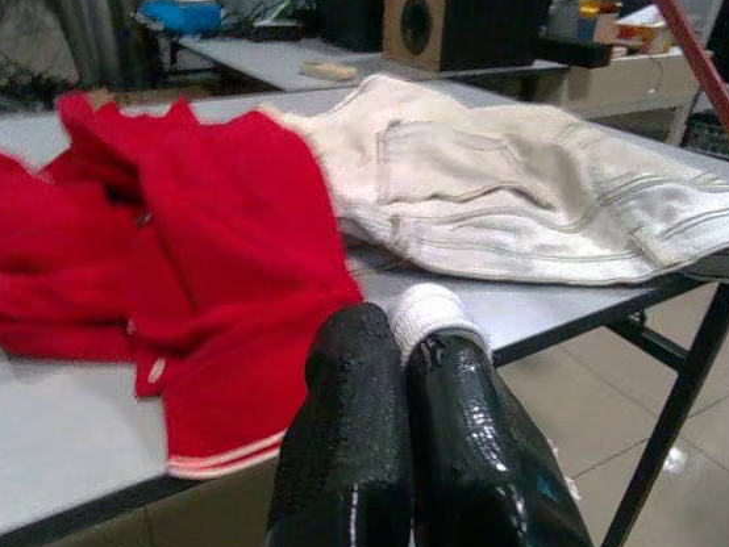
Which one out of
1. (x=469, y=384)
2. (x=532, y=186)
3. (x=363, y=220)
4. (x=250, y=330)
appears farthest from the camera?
(x=532, y=186)

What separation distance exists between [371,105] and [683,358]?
0.501 metres

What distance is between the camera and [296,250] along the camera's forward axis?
294 millimetres

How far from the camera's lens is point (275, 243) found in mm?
292

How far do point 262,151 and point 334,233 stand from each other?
8.3 centimetres

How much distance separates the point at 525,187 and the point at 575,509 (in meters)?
0.433

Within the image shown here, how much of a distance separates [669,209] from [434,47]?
29.48 inches

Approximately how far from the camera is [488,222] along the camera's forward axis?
16.18 inches

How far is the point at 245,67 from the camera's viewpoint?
1.043 metres

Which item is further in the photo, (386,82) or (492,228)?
(386,82)

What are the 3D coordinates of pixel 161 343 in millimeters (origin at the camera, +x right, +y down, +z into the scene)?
(-104, 36, 269)

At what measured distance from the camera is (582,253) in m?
0.390

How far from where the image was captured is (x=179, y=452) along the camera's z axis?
0.234m

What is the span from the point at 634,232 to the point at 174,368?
1.097 feet

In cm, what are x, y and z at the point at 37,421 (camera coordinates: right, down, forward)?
(-15.8, 7.1, 25.0)

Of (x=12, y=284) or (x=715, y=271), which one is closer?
(x=12, y=284)

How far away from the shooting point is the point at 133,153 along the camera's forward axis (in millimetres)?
347

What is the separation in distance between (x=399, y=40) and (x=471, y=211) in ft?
2.690

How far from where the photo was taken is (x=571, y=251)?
1.282 feet

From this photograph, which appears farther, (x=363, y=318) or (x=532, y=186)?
(x=532, y=186)

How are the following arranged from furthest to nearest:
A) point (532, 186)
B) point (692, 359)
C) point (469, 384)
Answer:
point (692, 359), point (532, 186), point (469, 384)

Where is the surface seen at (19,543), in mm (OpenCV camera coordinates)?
(-137, 108, 205)

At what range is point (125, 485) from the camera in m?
0.223
